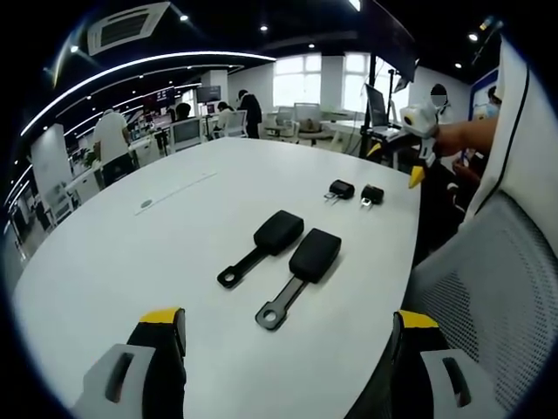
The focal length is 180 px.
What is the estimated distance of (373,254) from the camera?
270 millimetres

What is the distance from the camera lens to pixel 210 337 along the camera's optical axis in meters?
0.163

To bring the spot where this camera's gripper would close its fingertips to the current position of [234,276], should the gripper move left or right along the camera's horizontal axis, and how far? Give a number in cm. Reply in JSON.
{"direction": "left", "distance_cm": 7.0}

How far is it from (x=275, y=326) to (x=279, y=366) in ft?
0.153

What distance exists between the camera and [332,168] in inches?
21.66

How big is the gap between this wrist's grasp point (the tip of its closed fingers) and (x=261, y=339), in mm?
91

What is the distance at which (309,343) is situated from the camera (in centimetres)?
16.6

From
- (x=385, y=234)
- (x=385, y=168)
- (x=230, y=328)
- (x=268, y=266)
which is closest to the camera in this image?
(x=230, y=328)

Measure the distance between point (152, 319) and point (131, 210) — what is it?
44.1 cm

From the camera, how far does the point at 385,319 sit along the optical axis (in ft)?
0.596

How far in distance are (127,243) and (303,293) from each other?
0.339 meters

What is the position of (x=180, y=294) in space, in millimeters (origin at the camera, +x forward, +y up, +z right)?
(201, -95, -139)

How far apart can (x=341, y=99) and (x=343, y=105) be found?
0.448ft

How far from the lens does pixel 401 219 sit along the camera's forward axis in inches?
13.63

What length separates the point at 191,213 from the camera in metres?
0.346

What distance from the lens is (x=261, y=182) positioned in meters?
0.459

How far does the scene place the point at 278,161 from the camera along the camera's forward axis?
586 mm

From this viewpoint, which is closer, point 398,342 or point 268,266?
point 398,342

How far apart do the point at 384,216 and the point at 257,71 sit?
18.723ft

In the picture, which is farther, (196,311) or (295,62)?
(295,62)

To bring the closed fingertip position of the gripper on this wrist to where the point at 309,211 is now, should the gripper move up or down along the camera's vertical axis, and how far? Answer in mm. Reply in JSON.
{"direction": "up", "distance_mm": 78}

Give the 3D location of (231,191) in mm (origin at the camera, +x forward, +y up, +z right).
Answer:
(421, 72, -129)

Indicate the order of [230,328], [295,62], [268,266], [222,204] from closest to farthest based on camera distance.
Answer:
[230,328]
[268,266]
[222,204]
[295,62]

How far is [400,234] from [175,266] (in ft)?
1.298

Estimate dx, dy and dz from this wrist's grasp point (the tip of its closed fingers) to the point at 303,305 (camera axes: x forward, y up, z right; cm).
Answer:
(8.9, -4.2, 1.8)

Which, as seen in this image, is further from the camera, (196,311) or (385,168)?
(385,168)

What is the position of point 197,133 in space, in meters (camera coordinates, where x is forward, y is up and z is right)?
(1.619, 0.929, -0.926)
